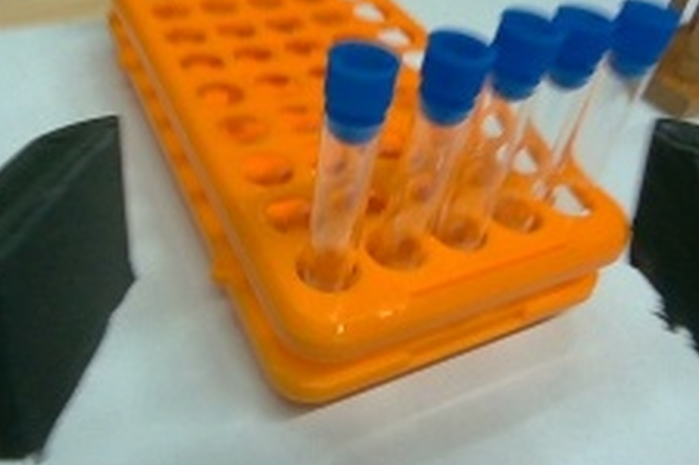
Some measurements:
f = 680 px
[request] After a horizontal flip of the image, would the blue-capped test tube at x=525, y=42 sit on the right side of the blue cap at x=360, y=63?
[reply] No
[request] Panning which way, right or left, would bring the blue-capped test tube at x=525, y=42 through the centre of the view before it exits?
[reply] Right
